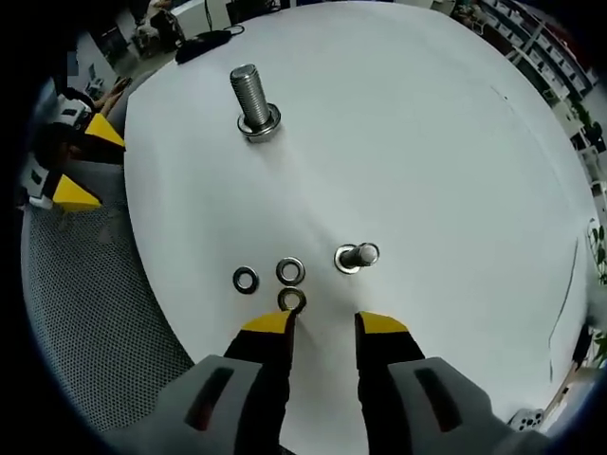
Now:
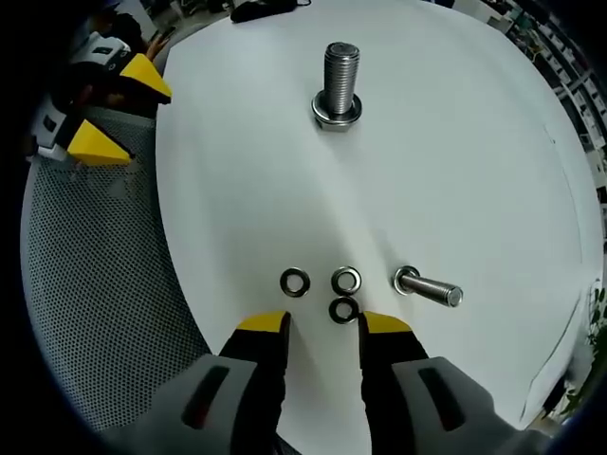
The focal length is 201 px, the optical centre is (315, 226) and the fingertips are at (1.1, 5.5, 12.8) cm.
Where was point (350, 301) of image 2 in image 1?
[297, 290]
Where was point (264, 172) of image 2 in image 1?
[208, 189]
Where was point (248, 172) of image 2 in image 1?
[197, 192]
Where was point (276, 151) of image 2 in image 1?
[216, 169]
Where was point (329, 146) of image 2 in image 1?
[260, 155]
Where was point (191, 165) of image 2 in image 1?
[153, 197]
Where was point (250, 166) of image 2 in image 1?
[198, 187]
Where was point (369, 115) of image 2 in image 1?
[295, 119]
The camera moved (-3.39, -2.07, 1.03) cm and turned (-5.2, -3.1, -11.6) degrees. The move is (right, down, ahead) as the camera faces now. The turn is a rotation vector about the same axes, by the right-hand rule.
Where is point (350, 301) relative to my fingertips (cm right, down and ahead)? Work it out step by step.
Same point in image 1: (297, 290)
Lens distortion: small
Corrected for the turn = (297, 290) rotated by (5.2, 3.1, 11.6) degrees = (298, 267)
Shift in x = 298 - 350 = -52 px
Pixels from centre = 298 - 315 = -17 px
Depth = (focal length * move right - pixels from centre * move ahead) / shift = (201 * (-3.39) - (-17) * 1.03) / (-52) = (-681.39 - (-17.51)) / (-52) = -663.88 / (-52) = 12.8 cm
Right of the camera: about 2.4 cm
Down from the camera: about 5.0 cm
Offset = (right, down, depth) - fingertips = (2.4, 5.0, 12.8) - (1.1, 5.5, 12.8) = (1.3, -0.5, 0.0) cm
Between the fingers? yes
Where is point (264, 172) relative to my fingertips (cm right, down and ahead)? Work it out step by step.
Same point in image 1: (208, 189)
Lens distortion: too large to triangulate
Estimated depth: about 13.7 cm
Right of the camera: about -3.7 cm
Down from the camera: about -3.9 cm
Offset = (right, down, depth) - fingertips = (-3.7, -3.9, 13.7) - (1.1, 5.5, 12.8) = (-4.8, -9.4, 0.9) cm
Between the fingers? no
